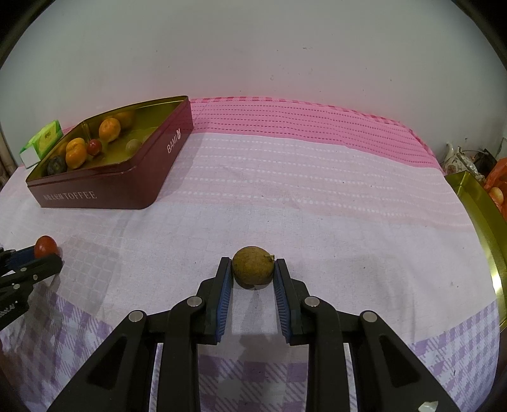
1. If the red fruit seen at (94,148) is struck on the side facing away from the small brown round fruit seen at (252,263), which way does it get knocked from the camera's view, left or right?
Right
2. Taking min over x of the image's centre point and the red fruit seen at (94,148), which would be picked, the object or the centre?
The object
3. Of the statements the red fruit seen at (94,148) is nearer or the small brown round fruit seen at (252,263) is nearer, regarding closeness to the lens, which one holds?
The small brown round fruit is nearer
